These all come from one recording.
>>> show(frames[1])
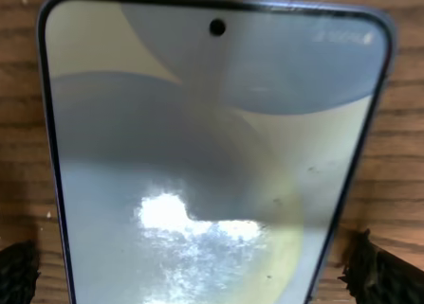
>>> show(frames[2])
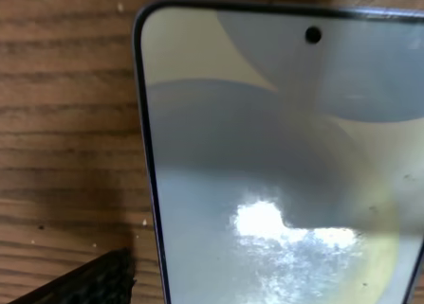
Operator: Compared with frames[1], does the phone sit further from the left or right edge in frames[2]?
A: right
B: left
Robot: B
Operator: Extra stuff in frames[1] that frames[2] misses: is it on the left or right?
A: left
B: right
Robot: B
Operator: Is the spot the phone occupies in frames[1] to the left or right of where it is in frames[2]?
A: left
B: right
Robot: A
